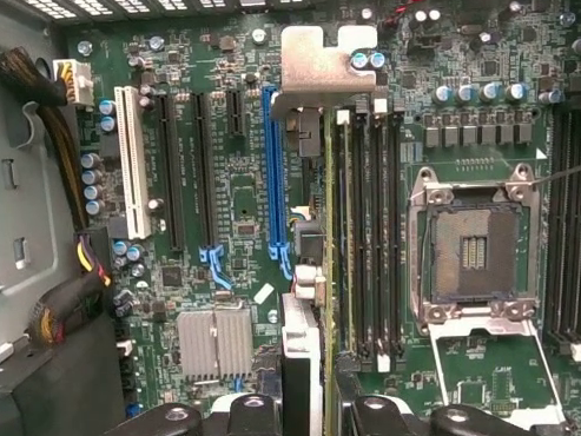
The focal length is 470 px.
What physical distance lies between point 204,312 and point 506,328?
18.1 cm

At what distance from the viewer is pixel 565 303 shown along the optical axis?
0.28m

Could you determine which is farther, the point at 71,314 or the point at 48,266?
the point at 48,266

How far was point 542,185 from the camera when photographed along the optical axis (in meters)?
0.27

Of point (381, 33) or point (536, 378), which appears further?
point (536, 378)

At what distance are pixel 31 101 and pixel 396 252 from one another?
213mm

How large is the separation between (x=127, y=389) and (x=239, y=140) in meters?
0.17

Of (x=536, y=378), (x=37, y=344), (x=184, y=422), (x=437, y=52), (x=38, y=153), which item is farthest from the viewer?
(x=536, y=378)

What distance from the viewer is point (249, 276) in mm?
283

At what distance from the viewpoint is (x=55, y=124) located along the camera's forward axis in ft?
0.81

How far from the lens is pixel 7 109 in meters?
0.22

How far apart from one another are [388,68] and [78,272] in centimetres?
21.9

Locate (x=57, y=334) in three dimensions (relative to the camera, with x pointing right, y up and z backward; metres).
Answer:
(-0.112, -0.056, -0.217)

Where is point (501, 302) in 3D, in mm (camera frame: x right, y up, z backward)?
(128, -51, -282)

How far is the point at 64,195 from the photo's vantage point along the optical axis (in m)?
0.27

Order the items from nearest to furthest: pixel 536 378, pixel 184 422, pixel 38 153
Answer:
pixel 184 422 < pixel 38 153 < pixel 536 378

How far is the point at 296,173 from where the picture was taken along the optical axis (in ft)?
0.90

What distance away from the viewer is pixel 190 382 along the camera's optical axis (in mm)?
292

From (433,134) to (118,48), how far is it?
187 mm

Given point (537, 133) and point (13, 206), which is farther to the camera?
point (537, 133)

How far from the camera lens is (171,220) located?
10.84 inches

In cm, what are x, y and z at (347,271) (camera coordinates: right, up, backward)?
(3.4, -3.2, -27.9)

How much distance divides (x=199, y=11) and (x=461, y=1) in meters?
0.14
